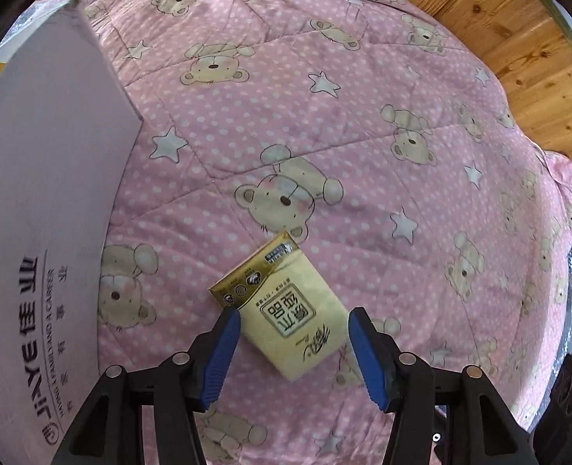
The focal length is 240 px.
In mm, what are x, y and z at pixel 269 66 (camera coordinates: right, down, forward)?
(-15, -138, 164)

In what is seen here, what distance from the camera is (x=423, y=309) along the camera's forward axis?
0.164m

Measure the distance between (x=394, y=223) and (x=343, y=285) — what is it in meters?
0.062

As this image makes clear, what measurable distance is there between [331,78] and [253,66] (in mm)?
66

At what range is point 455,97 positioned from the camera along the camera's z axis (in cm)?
19.7

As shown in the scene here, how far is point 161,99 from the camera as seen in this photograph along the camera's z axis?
0.480ft

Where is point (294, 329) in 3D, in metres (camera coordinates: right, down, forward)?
(0.005, 0.052, 0.121)

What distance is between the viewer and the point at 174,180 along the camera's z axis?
143mm

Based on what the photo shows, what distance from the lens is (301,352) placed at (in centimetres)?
12.0

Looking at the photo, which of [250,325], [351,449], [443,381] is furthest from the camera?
[351,449]

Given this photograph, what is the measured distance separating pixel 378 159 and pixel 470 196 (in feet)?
0.389

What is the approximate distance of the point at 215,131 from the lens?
0.495 feet

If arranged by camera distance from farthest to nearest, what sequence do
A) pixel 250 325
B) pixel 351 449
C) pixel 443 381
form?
pixel 351 449 → pixel 250 325 → pixel 443 381

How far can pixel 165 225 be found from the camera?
0.455 ft

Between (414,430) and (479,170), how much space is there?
0.891ft

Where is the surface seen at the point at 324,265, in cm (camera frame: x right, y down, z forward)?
(2.5, 2.2, 15.4)

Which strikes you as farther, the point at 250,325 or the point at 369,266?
the point at 369,266

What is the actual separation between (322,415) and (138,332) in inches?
5.69

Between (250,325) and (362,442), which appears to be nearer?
(250,325)

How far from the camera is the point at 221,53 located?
0.158 m

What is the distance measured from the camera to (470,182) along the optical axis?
0.191 metres

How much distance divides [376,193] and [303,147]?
0.063 metres

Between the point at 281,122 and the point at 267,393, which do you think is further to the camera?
the point at 281,122
